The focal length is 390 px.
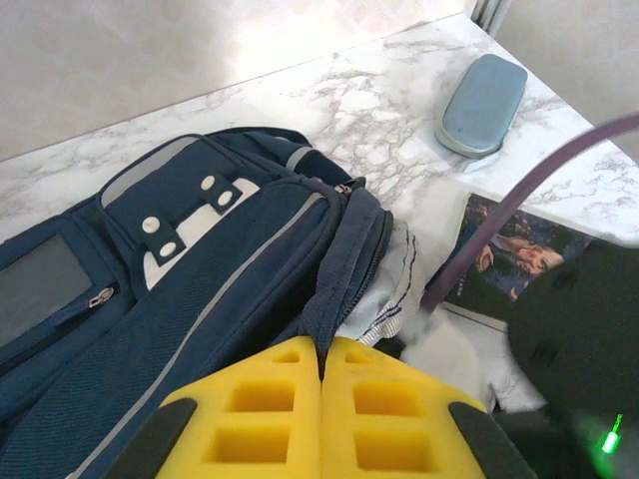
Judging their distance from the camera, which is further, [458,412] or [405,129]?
[405,129]

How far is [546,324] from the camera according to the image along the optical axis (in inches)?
4.71

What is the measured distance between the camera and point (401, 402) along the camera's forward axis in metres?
0.071

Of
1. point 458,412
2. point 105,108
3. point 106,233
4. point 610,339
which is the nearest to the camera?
point 458,412

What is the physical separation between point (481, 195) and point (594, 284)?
378 mm

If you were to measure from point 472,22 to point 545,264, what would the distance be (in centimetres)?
45.1

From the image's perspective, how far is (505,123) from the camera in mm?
486

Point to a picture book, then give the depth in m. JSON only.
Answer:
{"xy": [529, 250], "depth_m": 0.419}

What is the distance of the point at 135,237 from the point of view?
0.328 m

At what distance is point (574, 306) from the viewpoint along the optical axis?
117 millimetres

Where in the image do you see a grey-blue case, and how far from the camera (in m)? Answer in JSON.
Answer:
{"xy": [484, 98], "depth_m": 0.503}

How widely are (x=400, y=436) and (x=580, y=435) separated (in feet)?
0.231

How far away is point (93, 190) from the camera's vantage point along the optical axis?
0.446 m

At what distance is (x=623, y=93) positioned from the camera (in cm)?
54.2

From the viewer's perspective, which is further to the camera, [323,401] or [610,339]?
[610,339]

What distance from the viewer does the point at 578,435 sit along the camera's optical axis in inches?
3.91

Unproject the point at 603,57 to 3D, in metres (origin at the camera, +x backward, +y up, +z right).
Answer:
(-0.546, 0.255, 0.402)

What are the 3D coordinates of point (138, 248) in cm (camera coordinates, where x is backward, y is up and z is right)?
(-32.3, -0.9, -14.9)
